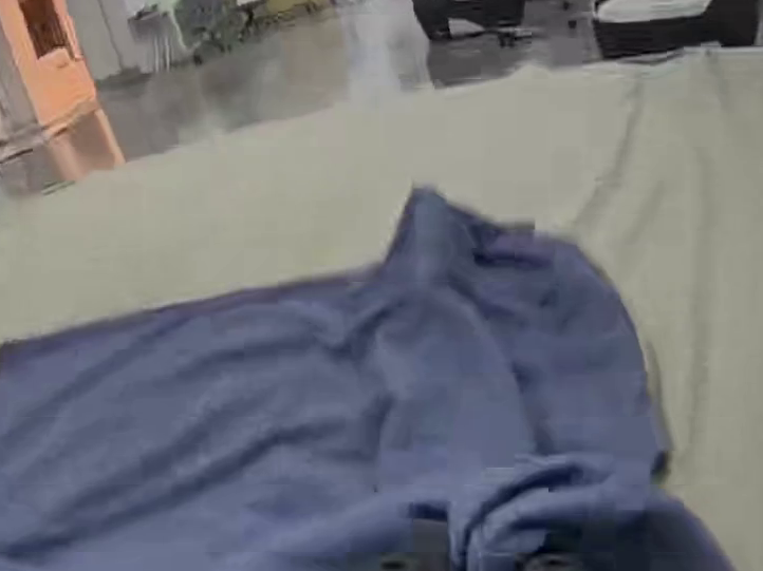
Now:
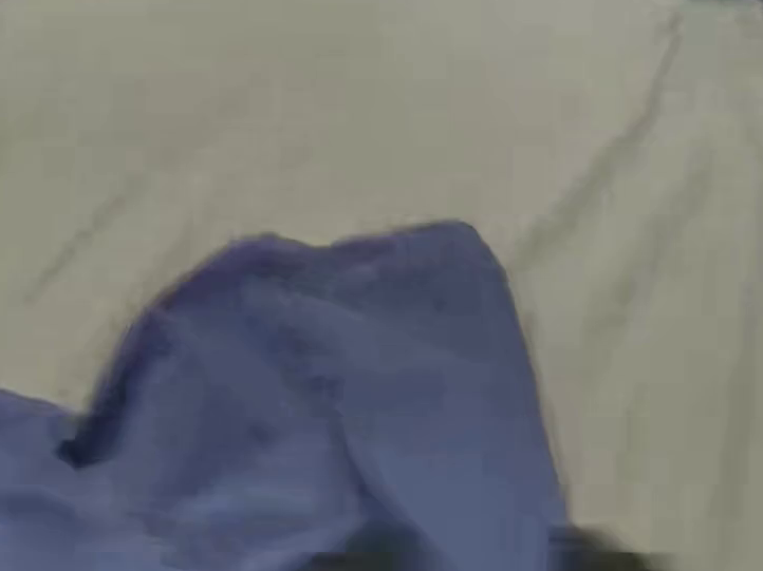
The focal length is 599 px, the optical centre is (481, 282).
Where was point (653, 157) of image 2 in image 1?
[632, 183]
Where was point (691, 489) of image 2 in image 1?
[682, 336]
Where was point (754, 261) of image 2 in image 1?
[706, 223]
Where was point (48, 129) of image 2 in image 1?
[208, 259]
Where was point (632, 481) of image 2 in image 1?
[647, 339]
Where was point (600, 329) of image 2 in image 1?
[614, 278]
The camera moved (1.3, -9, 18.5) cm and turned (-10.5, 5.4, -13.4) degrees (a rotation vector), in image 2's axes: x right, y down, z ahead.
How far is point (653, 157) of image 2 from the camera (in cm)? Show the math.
Match in image 1: (632, 183)
Lens distortion: small
Corrected for the turn = (632, 183) rotated by (10.5, -5.4, 13.4) degrees = (611, 103)
Shift in y = 103 - 157 = -54 px
Pixels from centre = 103 - 282 = -179 px
Depth = (focal length * move down - pixels from centre * move ahead) / shift = (599 * (-9) - (-179) * 18.5) / (-54) = (-5391 - (-3311.5)) / (-54) = -2079.5 / (-54) = 38.5 cm
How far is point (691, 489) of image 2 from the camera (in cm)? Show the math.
Match in image 1: (682, 336)
Lens distortion: too large to triangulate
Depth by eye ≈ 21.4 cm
